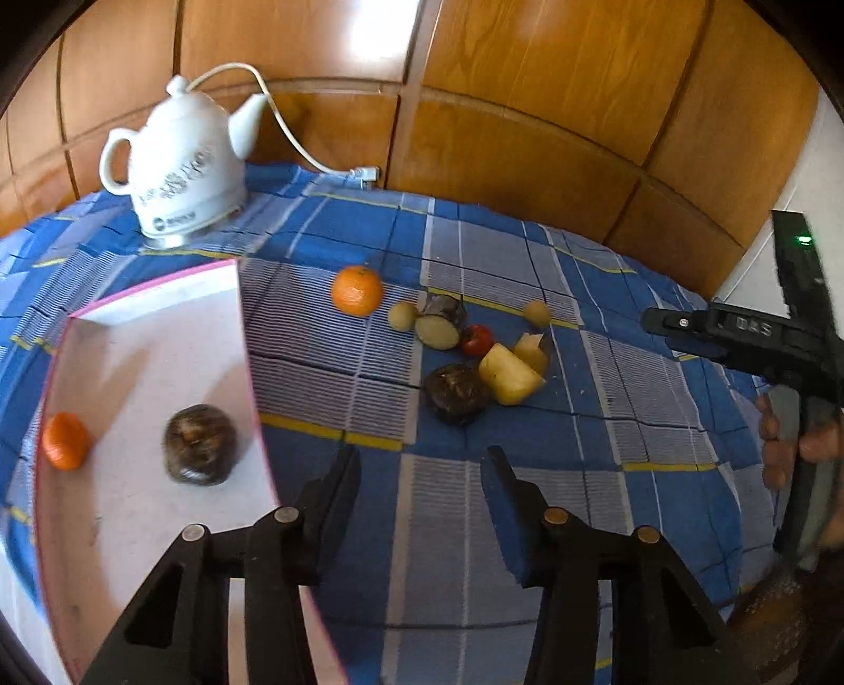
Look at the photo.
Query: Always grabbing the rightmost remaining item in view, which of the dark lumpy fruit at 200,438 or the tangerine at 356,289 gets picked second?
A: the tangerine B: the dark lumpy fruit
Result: B: the dark lumpy fruit
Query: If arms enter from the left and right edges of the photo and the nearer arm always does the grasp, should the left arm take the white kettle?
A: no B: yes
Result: B: yes
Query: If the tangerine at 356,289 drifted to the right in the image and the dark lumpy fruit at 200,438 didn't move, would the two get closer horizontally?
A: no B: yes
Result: A: no
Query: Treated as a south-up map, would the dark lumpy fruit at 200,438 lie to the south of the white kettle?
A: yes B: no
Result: B: no
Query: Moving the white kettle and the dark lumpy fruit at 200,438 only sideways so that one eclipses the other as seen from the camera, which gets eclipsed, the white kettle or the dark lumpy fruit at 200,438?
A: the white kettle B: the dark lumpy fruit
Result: A: the white kettle
